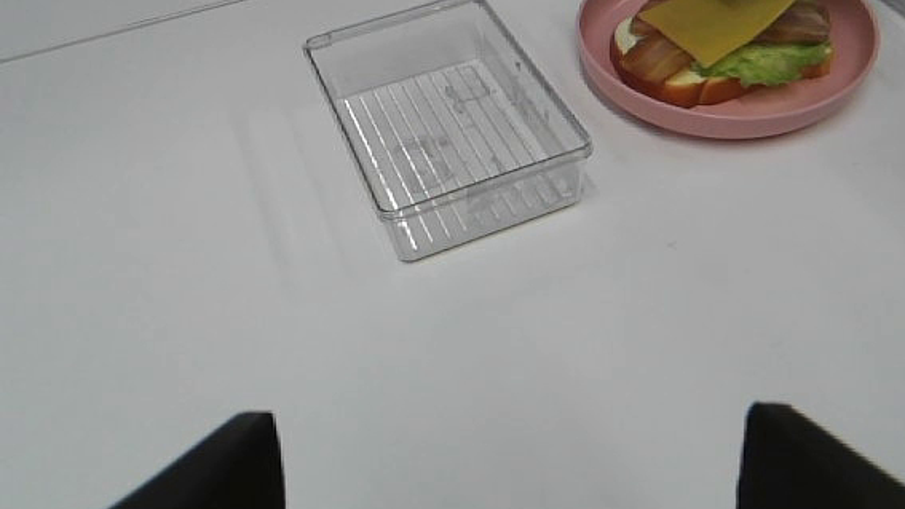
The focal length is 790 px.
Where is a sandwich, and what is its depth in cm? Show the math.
Pixel: (789, 47)
Endpoints: (613, 66), (826, 12)
Span in the image = √((826 − 613)² + (66 − 12)²) = 220 px
Actual span ≈ 15.4 cm
Depth = focal length × actual span ÷ span in the image = 790 × 15.4 ÷ 220 = 55.3 cm
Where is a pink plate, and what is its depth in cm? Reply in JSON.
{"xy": [768, 110], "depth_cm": 53.4}
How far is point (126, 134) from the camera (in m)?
0.562
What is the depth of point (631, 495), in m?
0.369
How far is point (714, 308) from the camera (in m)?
0.438
